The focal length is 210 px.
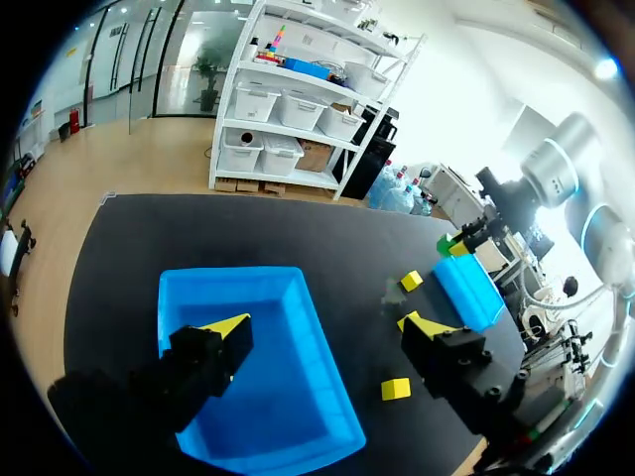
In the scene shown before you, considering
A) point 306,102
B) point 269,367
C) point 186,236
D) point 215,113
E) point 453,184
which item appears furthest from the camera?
point 453,184

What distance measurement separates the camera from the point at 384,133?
5.321 ft

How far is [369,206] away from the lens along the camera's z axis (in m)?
2.048

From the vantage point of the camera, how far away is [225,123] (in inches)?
41.93

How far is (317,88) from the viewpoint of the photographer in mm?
1403

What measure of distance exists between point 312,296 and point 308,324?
0.090 meters

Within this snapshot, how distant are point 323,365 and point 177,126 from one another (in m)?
2.879

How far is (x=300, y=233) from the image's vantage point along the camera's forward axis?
1.304 feet

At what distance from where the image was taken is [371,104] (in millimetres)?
1251

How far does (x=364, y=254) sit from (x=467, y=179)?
2.998 metres

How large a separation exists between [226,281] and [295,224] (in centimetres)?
21.3

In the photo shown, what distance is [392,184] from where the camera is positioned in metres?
1.810

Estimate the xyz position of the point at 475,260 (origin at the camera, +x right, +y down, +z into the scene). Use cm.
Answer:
(45.3, 5.5, 51.8)

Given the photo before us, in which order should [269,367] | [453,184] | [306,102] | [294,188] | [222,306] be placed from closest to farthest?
[269,367] → [222,306] → [306,102] → [294,188] → [453,184]

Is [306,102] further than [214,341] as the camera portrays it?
Yes

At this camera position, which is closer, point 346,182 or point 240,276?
point 240,276

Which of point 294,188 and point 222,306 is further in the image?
point 294,188

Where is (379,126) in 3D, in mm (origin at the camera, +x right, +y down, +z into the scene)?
(454, -1003, 1571)

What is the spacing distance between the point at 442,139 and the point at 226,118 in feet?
8.661

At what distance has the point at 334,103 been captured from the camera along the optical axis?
1.345 metres

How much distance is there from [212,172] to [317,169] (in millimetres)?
885

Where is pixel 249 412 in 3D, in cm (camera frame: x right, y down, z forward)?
(-8.9, 19.6, 16.9)

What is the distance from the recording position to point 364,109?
5.046ft
